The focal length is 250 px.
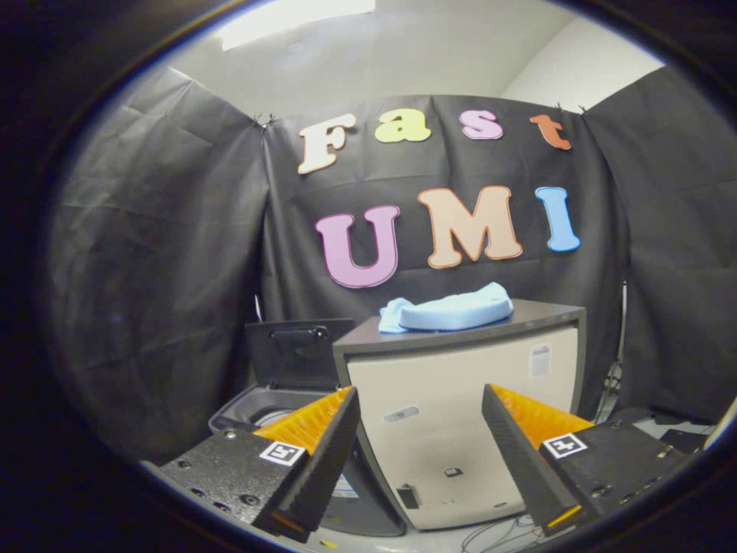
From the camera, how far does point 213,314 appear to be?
2.163 feet

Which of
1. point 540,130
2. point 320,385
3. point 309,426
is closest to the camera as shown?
point 309,426

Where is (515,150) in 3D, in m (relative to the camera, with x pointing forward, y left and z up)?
(0.741, -0.534, 0.581)

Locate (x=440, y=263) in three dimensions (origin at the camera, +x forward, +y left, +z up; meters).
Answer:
(0.767, -0.224, 0.047)

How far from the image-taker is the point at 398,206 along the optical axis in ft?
2.62

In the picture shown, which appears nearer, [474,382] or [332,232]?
[474,382]

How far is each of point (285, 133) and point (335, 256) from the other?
0.67 meters

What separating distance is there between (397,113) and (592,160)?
913 millimetres

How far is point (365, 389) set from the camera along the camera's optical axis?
0.31 meters

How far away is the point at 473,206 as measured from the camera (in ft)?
2.47

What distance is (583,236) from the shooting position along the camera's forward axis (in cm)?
67.1

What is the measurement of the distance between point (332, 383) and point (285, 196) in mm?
770

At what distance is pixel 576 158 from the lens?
27.26 inches

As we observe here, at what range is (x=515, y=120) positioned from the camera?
750 millimetres

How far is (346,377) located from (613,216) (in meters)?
1.19

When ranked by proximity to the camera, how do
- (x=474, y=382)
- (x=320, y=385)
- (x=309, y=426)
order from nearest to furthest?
(x=309, y=426) < (x=474, y=382) < (x=320, y=385)

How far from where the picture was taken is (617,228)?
0.66 metres

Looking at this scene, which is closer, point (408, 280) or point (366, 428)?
point (366, 428)

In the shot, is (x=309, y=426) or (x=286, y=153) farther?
(x=286, y=153)

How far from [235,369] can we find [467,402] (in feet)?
2.41

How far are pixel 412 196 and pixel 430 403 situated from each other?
709 millimetres

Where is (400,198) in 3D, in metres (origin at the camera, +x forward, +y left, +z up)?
(0.798, -0.096, 0.298)

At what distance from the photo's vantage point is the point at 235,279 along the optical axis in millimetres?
754
